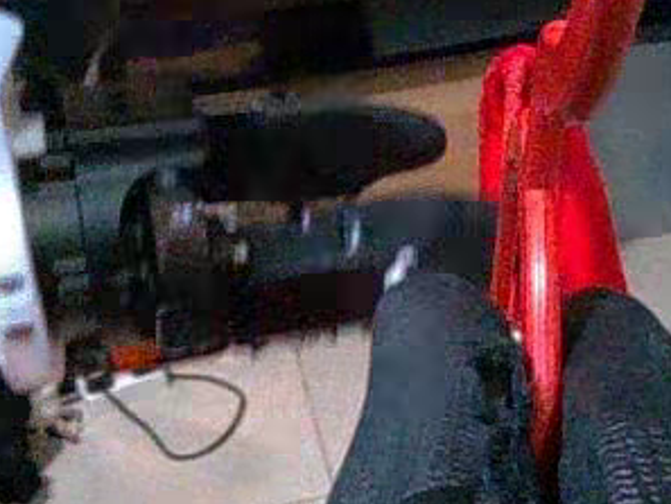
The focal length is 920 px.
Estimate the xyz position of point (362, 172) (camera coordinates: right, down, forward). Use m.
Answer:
(0.007, -0.020, 0.228)

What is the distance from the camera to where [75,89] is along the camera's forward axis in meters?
0.197

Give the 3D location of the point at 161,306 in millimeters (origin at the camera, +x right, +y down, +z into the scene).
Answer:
(-38, 12, 206)

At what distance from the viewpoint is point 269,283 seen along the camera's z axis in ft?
0.699

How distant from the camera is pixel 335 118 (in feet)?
0.730

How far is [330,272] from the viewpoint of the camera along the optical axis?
0.705 feet

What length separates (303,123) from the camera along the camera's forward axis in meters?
0.220

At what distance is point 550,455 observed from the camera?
0.237 feet

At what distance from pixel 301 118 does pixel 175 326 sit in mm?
57

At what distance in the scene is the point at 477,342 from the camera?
7.5cm

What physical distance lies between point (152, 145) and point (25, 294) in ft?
0.135

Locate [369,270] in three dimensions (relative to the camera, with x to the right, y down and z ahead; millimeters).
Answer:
(8, 4, 215)

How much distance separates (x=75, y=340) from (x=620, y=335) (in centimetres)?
15.9

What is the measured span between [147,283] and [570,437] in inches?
5.81

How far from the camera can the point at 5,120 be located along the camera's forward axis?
0.188 meters

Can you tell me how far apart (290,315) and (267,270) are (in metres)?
0.012

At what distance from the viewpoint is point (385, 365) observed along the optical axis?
0.247ft
